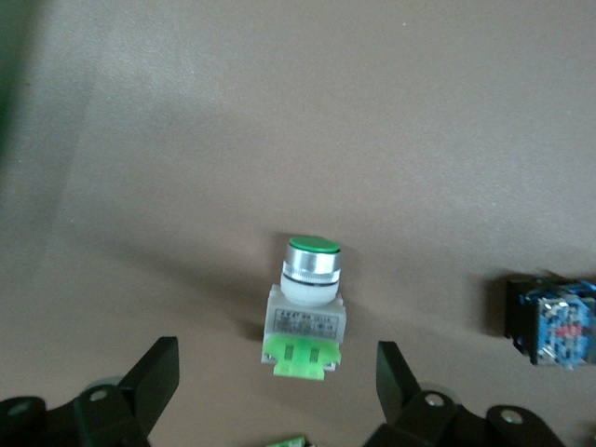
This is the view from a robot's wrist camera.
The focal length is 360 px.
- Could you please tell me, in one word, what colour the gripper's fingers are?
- Black
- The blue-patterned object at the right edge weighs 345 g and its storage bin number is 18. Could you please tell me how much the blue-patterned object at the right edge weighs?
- 345 g
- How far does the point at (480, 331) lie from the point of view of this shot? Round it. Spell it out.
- Eight inches.
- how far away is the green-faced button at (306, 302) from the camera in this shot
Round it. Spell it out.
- Six inches.
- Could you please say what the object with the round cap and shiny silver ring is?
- It is a push-button switch.
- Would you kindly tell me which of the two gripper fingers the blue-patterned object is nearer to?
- The blue-patterned object is nearer to the right gripper finger.
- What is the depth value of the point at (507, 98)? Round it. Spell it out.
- Seven inches.
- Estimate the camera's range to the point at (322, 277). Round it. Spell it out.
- Six inches.
